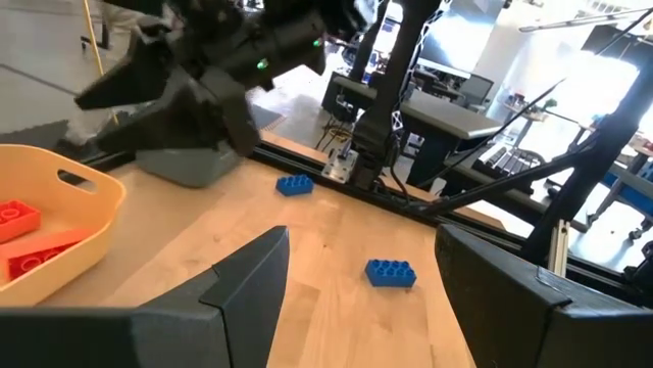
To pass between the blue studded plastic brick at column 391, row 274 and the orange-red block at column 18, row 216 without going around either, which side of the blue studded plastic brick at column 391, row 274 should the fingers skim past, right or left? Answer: left
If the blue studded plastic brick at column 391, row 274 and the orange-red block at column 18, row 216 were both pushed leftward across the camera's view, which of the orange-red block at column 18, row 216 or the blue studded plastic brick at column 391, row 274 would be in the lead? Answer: the orange-red block
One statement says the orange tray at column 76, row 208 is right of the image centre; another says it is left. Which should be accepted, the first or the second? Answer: the second
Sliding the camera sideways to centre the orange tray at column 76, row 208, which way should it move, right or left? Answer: left
